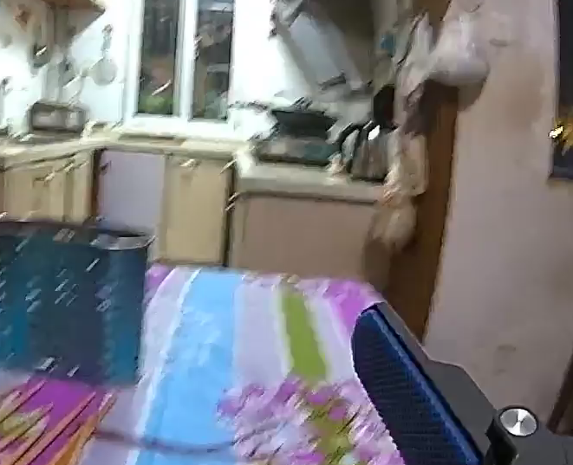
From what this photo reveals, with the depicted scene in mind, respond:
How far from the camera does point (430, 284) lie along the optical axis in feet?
5.096

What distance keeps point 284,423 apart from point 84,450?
167mm

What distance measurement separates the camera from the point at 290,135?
231.6cm

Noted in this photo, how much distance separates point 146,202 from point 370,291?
2444 mm

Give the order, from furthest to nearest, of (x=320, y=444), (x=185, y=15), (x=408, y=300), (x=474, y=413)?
(x=185, y=15)
(x=408, y=300)
(x=320, y=444)
(x=474, y=413)

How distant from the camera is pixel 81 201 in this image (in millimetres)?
2589

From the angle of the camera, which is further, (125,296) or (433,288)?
(433,288)

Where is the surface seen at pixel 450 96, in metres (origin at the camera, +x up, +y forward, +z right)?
(0.363, 1.450, 0.483)

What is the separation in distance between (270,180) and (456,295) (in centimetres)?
69.5

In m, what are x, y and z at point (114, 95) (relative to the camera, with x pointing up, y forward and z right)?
(0.918, 3.370, -1.138)

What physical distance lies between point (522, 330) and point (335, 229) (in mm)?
727

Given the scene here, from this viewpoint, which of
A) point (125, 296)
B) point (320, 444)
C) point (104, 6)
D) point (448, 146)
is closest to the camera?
point (320, 444)

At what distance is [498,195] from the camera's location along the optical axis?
4.955 ft

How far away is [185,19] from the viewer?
3439 mm

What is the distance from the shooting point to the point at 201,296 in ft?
2.417

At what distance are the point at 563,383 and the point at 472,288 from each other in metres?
0.601

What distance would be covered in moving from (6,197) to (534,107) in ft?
5.708

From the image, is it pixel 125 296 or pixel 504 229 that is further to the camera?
pixel 504 229

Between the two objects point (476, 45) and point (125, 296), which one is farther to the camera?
point (476, 45)

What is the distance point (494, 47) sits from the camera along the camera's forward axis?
142.4cm

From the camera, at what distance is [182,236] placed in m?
3.165

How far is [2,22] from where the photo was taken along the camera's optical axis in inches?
95.56

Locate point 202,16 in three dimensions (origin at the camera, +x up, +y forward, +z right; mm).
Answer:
(1481, 3445, -539)
